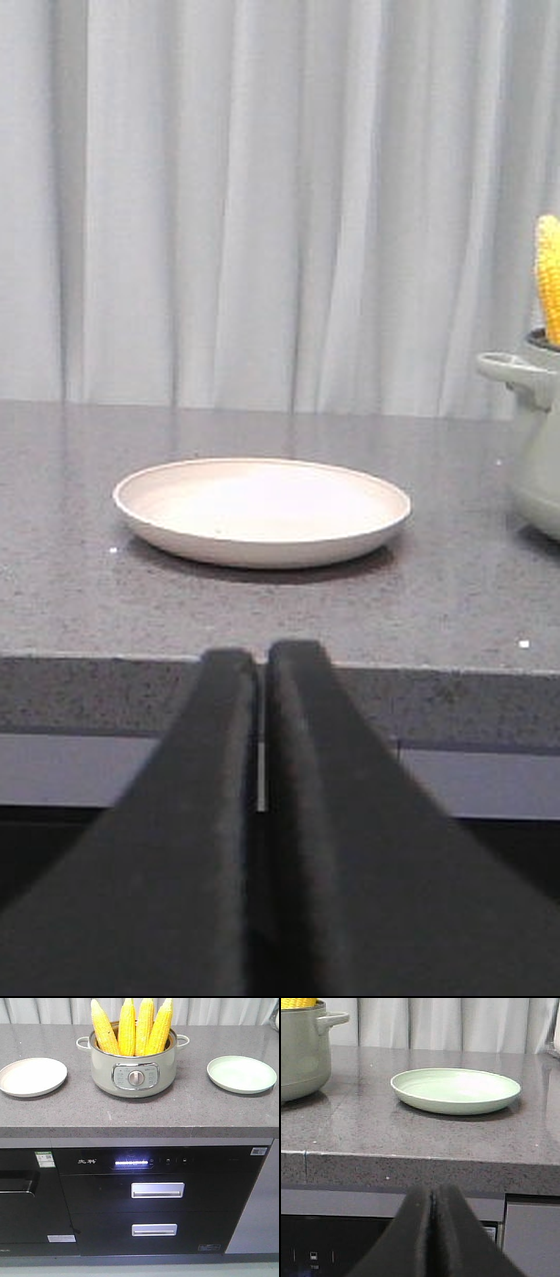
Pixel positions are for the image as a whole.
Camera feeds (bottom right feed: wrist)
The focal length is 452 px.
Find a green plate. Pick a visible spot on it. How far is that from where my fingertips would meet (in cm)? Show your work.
Where the fingertips would meet: at (440, 1220), depth ≈ 12.0 cm
Green plate: at (456, 1090), depth ≈ 73.0 cm
Forward = object depth − fingertip depth = 73.0 − 12.0 = 61.0 cm
Right of the fingertips ≈ 2.6 cm
Down from the fingertips ≈ -5.8 cm
Total distance = √(forward² + right² + down²) = √(61.0² + 2.6² + (-5.8)²) = 61.3 cm
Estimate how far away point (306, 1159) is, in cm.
49.8
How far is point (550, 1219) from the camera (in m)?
0.531
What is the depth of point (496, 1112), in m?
0.652
